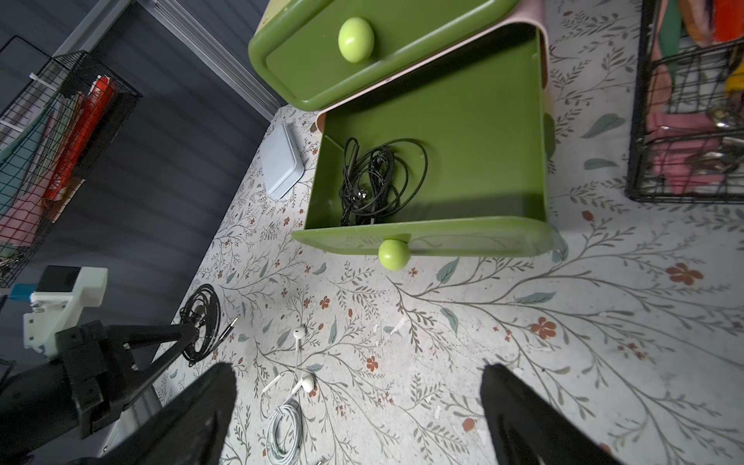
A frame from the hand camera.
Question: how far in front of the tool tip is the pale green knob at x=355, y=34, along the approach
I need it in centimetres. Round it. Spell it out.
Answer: Fourteen centimetres

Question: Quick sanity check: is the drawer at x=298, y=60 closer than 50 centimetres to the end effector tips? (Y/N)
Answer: Y

